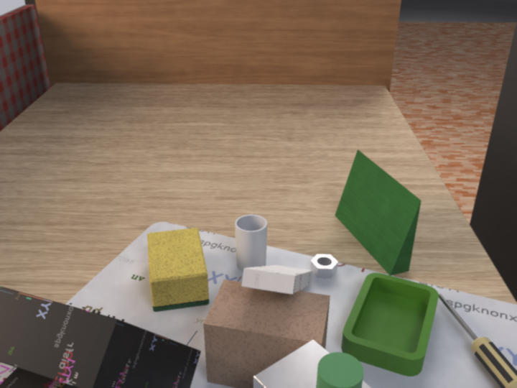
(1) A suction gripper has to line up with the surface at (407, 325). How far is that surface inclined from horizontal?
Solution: 0°
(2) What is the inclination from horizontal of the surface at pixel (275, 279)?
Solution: 55°
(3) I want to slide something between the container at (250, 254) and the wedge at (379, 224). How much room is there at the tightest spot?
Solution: 12 centimeters
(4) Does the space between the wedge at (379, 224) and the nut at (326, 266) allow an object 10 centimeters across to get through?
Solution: no
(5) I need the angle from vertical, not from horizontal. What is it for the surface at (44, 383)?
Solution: 90°
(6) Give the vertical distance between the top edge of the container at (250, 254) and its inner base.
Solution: 5 centimeters
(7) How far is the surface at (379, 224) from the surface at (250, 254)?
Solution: 15 centimeters
